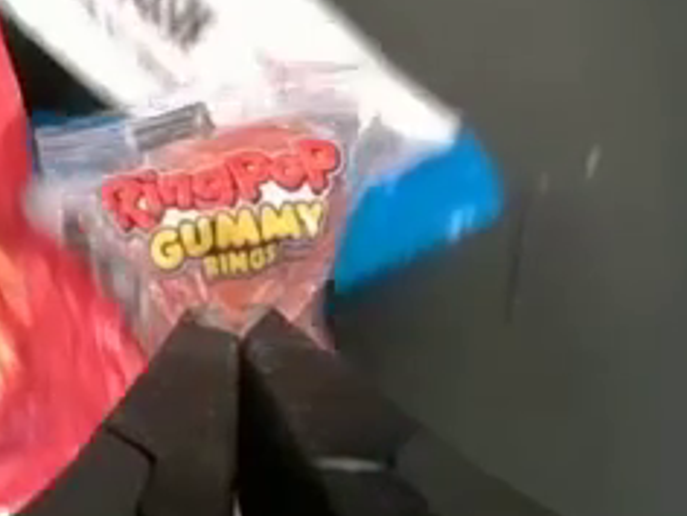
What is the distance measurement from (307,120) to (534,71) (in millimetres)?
41

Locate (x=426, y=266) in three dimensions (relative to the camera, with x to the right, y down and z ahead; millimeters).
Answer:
(13, 1, 161)

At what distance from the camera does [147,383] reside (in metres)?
0.082

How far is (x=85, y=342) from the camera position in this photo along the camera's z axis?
135 mm

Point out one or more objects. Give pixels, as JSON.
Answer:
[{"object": "clear gummy packet", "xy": [216, 223]}]

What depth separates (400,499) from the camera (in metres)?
0.067

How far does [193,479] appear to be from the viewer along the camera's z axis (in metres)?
0.066

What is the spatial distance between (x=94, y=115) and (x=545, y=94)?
0.236 ft

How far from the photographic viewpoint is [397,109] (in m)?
0.145

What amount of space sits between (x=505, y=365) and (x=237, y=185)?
0.059 m

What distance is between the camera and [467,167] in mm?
151

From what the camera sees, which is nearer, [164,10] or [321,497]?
[321,497]

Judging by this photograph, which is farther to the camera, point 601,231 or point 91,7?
point 601,231

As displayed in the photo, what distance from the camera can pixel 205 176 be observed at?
5.13 inches

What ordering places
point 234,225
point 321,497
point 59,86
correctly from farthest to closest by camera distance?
point 59,86 > point 234,225 > point 321,497

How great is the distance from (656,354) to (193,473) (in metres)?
0.115

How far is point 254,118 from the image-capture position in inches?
5.38

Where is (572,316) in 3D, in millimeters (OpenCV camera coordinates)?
(36, 9, 164)
